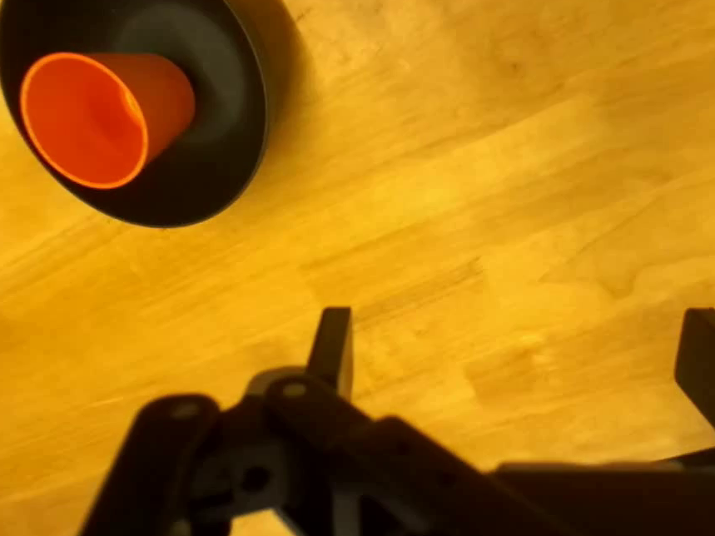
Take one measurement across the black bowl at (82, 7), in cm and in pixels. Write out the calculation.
Real span ≈ 16.0 cm
Edge pixels: (4, 94), (266, 94)
Apparent span = 266 - 4 = 262 px
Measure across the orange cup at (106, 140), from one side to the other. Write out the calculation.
Real span ≈ 8.0 cm
Edge pixels: (106, 188), (108, 53)
Apparent span = sqrt((108 - 106)^2 + (188 - 53)^2) = 135 px
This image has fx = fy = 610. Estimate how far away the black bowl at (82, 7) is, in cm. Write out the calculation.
Depth = focal length * real span / apparent span = 610 * 16.0 / 262 = 37.3 cm
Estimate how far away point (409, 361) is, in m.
0.50
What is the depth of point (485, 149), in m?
0.41
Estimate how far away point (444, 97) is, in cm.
40.3
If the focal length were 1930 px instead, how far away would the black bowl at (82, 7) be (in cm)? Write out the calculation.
Depth = focal length * real span / apparent span = 1930 * 16.0 / 262 = 117.9 cm
